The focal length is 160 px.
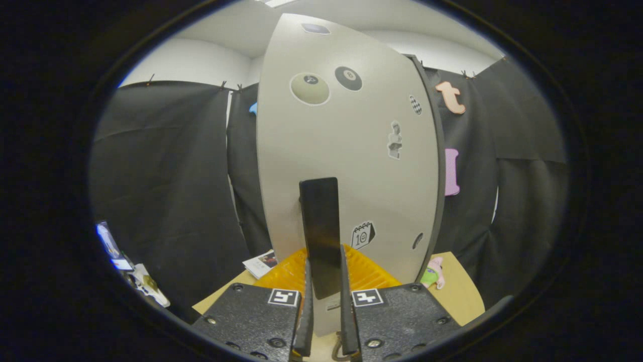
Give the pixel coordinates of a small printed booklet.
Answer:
(261, 263)

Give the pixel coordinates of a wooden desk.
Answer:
(465, 296)

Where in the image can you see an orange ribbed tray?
[368, 273]

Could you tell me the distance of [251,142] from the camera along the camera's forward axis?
0.647 meters

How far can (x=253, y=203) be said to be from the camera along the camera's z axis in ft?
2.195
